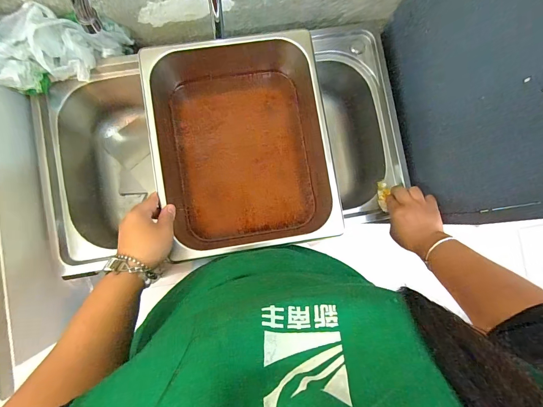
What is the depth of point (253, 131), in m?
0.46
